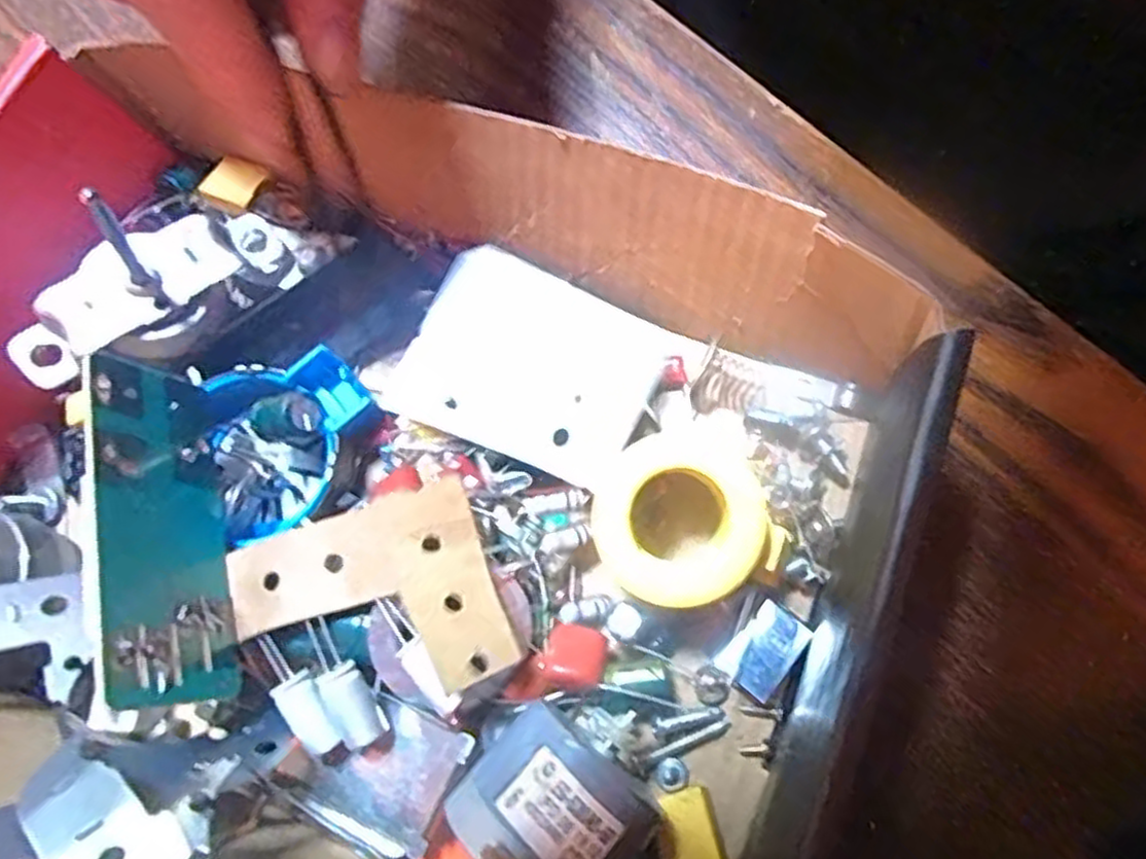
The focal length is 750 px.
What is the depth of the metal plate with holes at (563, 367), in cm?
16.8
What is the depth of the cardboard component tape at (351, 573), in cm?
14.6
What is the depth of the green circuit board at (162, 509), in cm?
14.2
